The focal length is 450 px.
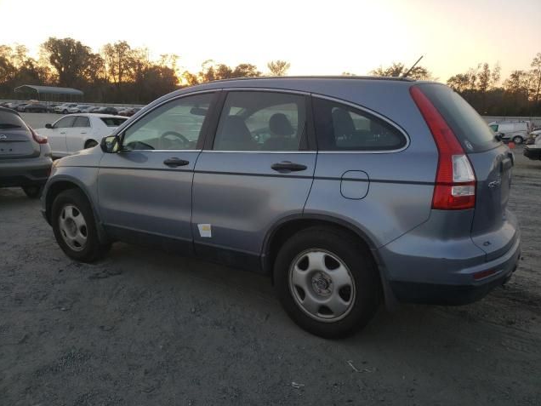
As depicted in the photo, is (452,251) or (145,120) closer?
(452,251)

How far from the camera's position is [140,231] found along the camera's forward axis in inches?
158

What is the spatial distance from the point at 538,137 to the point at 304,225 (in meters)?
15.6

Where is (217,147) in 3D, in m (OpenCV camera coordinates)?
(-0.42, -0.44, 3.55)

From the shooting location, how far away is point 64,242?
465 centimetres

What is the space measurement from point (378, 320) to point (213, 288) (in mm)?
1473

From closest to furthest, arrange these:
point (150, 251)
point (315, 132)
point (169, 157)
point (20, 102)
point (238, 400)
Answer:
point (238, 400) → point (315, 132) → point (169, 157) → point (150, 251) → point (20, 102)

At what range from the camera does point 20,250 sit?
4934 millimetres

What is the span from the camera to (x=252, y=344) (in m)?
3.09

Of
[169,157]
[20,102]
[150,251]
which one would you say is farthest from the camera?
[20,102]

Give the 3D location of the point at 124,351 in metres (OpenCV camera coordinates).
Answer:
(-0.97, 0.99, 2.97)

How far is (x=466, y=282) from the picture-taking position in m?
2.58

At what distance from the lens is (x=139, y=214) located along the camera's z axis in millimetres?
3984

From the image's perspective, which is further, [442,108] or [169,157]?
[169,157]

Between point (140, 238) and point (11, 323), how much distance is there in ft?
3.93

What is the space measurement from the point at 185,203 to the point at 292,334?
53.0 inches

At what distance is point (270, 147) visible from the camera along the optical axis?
3281mm

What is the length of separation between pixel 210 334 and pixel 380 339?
3.99ft

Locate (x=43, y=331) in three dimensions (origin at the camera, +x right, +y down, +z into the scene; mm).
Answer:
(-1624, 920, 3190)

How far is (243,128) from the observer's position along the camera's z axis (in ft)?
11.5

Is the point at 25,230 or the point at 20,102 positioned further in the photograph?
the point at 20,102

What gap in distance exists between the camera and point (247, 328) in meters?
3.31

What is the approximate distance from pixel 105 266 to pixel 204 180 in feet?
5.65
